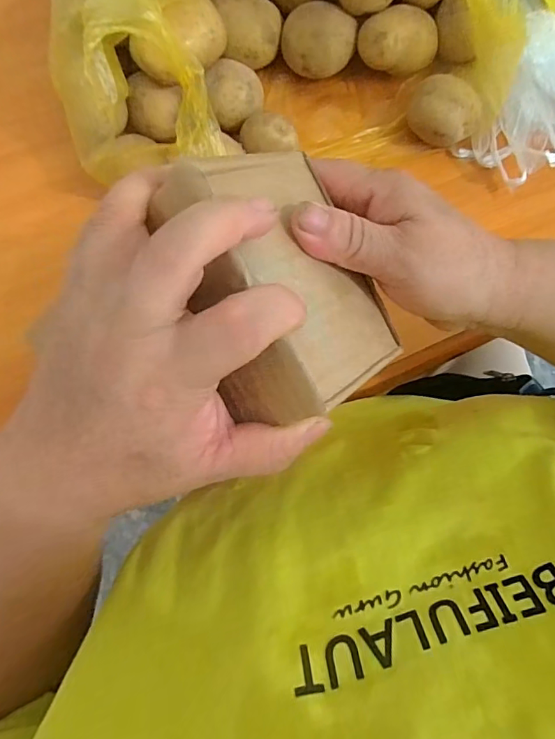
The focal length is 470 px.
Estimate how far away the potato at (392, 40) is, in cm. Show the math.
Edges: (356, 40), (438, 40)
Real span: about 7.2 cm
Span in pixels = 438 - 356 = 82 px
Distance = focal length * real span / span in pixels = 470 * 7.2 / 82 = 41.3 cm
